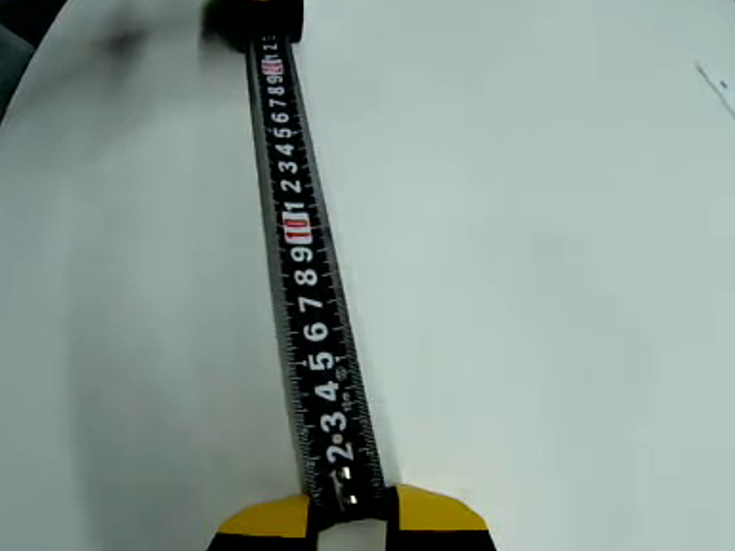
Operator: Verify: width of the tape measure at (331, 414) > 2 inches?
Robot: No
